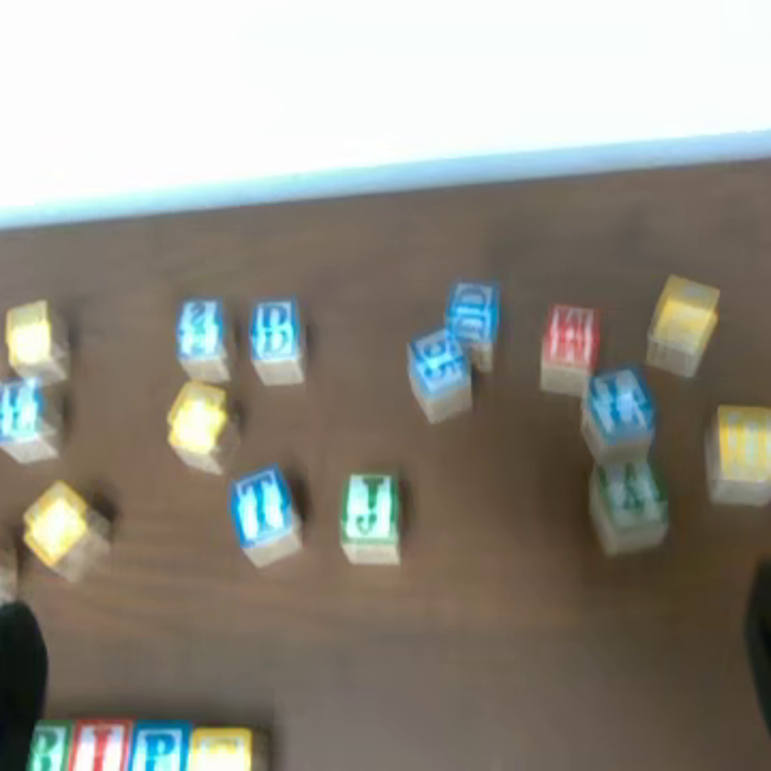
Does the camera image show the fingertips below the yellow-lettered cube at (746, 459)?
yes

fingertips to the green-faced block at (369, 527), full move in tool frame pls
left by 0.002 meters, then down by 0.154 meters, then forward by 0.234 meters

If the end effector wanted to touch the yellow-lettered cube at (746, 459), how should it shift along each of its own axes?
right by 0.196 meters, then down by 0.116 meters, then forward by 0.243 meters

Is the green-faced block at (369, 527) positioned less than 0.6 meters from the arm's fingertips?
yes

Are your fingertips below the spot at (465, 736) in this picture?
no

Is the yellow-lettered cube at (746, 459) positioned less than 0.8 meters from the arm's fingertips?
yes

